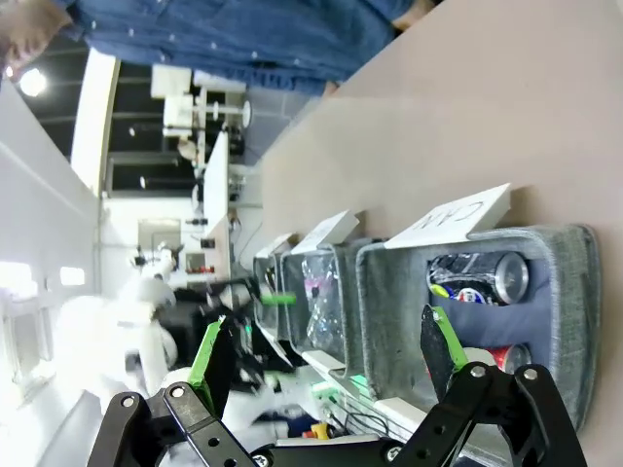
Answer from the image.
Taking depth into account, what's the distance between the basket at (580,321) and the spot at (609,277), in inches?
Estimated: 2.6 inches.
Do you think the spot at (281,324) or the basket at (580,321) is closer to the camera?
It looks like the basket at (580,321) is nearer.
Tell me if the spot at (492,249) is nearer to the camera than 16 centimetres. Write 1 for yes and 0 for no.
0
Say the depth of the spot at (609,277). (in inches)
The camera is 9.4 inches from the spot at (609,277).
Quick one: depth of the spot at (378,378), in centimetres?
Approximately 45.3 centimetres.
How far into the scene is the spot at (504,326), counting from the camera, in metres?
The camera is 0.346 metres from the spot at (504,326).
